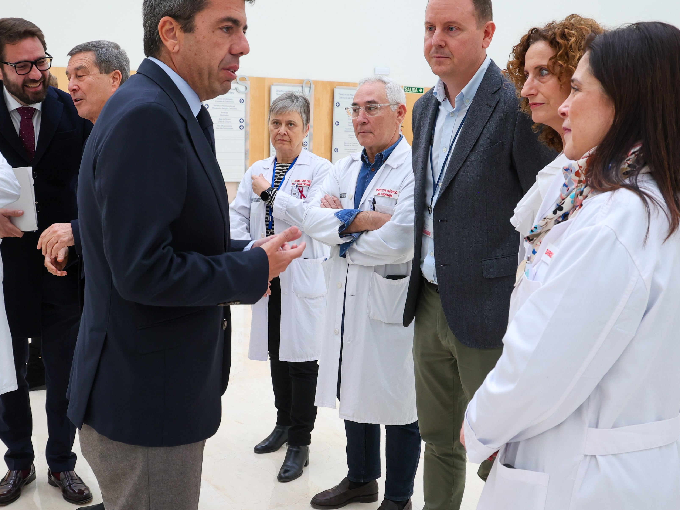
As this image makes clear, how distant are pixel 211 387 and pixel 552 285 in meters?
0.82

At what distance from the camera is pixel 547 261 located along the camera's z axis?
136 centimetres

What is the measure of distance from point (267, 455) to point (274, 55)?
774 cm

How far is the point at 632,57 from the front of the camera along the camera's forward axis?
1222mm

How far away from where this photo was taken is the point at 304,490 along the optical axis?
119 inches

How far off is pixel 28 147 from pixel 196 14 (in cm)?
173

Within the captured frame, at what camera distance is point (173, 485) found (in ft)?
4.82

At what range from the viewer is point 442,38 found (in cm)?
226

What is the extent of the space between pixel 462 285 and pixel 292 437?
1508mm

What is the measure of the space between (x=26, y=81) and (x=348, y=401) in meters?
1.96

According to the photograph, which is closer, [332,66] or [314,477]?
[314,477]

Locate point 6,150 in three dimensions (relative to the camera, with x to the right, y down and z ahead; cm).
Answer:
(-145, -46, 271)

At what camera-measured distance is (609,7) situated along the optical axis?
13411 mm

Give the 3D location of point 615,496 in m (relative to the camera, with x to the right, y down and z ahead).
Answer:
(0.50, 0.44, 1.22)

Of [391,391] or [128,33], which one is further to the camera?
[128,33]

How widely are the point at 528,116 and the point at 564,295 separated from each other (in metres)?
1.13

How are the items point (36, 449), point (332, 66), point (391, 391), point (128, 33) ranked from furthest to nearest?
1. point (332, 66)
2. point (128, 33)
3. point (36, 449)
4. point (391, 391)

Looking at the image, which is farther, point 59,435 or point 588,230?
point 59,435

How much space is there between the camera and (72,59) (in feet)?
9.33

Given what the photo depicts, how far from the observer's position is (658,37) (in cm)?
122

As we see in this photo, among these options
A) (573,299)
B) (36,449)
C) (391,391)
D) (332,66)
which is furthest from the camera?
(332,66)

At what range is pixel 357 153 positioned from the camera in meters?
3.11

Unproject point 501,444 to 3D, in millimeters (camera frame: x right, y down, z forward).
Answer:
(324, 384, 1332)
